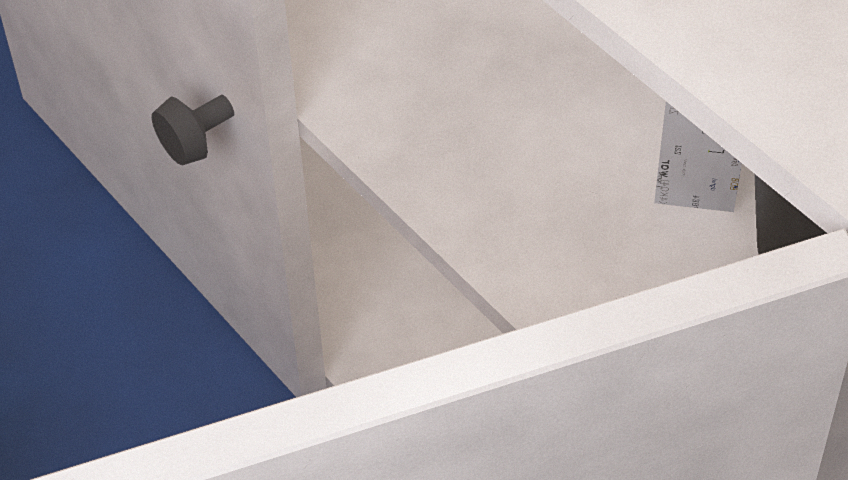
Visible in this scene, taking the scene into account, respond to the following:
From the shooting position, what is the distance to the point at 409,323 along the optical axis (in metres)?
0.882

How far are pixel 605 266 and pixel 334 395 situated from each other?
0.261m

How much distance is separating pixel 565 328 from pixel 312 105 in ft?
1.010

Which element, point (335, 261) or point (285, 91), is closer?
point (285, 91)

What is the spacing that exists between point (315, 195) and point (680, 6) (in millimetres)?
441

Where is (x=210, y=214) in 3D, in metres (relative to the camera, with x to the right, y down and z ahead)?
(-0.095, -0.011, 0.830)

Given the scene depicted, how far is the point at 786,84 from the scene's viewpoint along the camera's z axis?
19.44 inches

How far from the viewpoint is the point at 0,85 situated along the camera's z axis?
100.1 cm

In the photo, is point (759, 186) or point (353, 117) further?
point (353, 117)

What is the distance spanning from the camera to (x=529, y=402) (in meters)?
0.445

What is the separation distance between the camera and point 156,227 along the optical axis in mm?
910

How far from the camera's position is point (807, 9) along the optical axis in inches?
20.14

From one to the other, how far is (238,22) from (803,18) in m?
0.247

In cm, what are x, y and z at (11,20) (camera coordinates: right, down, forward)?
(-20.6, -11.0, 93.2)

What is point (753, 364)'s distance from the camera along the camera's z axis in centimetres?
46.9

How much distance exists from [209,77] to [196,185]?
0.311ft

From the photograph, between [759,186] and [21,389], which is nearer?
[759,186]

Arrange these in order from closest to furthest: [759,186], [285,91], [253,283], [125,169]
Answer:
[759,186] < [285,91] < [253,283] < [125,169]

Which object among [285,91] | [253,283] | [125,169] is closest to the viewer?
[285,91]

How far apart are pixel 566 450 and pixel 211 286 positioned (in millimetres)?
440

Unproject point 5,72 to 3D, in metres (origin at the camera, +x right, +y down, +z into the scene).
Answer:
(-0.226, -0.091, 1.007)

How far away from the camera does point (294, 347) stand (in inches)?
32.66

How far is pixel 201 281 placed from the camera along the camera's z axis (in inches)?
35.24
